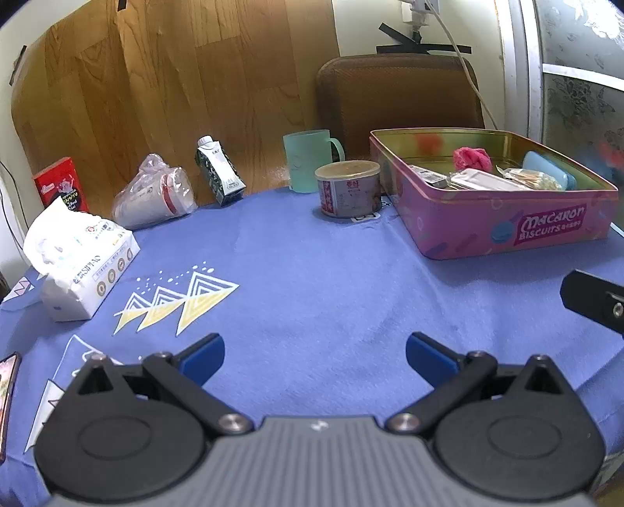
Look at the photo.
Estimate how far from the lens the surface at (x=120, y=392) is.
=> 6.2 cm
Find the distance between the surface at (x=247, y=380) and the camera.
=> 18.1 cm
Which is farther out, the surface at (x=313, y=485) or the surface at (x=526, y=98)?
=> the surface at (x=526, y=98)
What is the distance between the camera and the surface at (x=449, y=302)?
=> 21.2 cm
